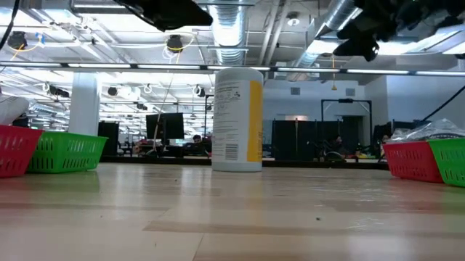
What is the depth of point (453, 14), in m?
0.416
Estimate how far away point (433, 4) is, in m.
0.396
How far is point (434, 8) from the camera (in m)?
0.400
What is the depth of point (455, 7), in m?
0.407
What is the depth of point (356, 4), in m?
0.470
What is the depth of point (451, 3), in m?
0.403
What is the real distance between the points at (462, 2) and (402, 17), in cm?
9.6
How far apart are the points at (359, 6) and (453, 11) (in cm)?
15.0
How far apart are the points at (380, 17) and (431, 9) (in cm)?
10.1
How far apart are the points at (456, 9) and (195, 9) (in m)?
0.443
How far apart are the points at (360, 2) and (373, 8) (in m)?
0.086
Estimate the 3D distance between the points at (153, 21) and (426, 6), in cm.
46.0
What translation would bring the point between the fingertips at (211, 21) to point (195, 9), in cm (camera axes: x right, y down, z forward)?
-2.1, -0.9, -1.8
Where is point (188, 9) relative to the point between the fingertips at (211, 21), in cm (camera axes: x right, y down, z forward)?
-3.1, -0.7, -2.2
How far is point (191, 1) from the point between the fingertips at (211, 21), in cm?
4.0
